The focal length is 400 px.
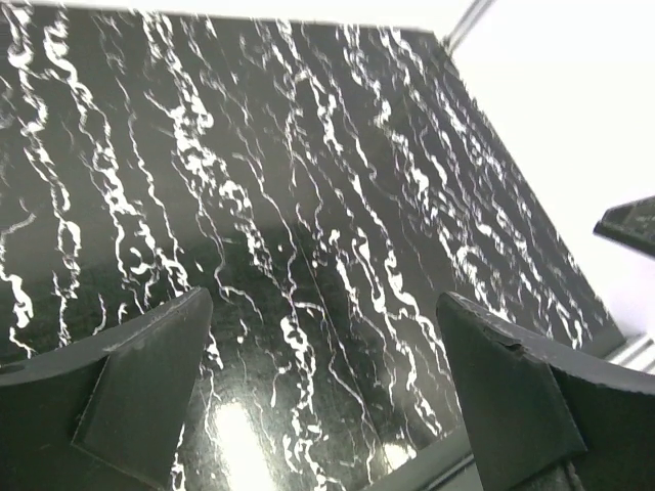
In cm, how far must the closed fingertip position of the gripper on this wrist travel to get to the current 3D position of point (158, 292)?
33.3

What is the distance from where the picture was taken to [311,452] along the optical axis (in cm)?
42.0

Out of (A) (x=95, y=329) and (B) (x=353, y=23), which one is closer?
(A) (x=95, y=329)

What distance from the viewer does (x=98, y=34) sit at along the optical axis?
534 mm

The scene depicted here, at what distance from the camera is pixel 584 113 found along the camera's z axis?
0.725 m

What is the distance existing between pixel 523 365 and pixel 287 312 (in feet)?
1.315

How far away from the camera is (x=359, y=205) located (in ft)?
1.923

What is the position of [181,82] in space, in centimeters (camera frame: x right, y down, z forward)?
(-20.6, -23.4, 55.4)

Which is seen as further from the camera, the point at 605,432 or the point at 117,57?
the point at 117,57

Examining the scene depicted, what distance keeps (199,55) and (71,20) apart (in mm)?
164

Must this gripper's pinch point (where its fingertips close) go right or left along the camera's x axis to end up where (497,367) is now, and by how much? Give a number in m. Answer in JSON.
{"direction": "right", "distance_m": 0.044}

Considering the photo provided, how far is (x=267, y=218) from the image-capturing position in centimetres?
51.7

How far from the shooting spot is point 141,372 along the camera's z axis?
95mm

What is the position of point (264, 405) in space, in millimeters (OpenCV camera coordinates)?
(-68, 166, 421)

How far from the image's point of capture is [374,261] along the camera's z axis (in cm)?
55.3

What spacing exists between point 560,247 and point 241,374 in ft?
2.027

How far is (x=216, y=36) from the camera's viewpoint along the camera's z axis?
618mm

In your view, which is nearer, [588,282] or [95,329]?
[95,329]

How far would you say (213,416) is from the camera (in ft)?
1.305

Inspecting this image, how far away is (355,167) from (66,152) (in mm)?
379

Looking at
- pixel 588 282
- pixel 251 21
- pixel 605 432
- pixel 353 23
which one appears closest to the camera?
pixel 605 432

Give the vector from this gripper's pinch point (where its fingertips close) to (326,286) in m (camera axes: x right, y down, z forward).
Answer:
(-0.001, 0.029, 0.360)

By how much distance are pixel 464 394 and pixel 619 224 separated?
23.3 centimetres

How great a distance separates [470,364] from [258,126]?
522 millimetres

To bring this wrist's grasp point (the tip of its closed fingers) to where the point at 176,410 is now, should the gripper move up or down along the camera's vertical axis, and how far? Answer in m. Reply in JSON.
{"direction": "down", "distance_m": 0.029}

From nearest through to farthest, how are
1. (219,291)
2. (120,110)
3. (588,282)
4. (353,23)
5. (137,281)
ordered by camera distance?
(137,281) → (219,291) → (120,110) → (588,282) → (353,23)

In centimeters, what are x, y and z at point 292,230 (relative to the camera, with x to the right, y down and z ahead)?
(-4.8, -2.4, 52.4)
